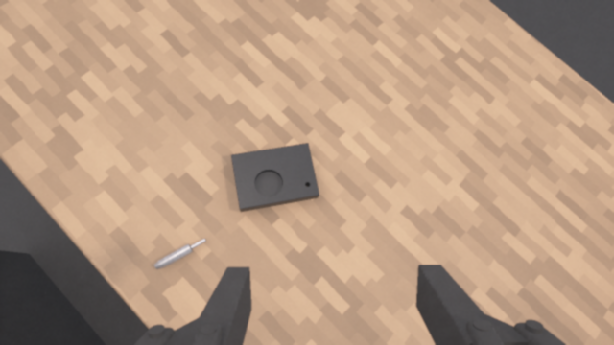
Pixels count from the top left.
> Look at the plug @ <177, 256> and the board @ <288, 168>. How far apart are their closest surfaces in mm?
48
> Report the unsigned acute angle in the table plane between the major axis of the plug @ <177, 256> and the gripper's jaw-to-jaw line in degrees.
30
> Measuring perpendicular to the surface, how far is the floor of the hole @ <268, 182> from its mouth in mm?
8
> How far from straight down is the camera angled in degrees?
17
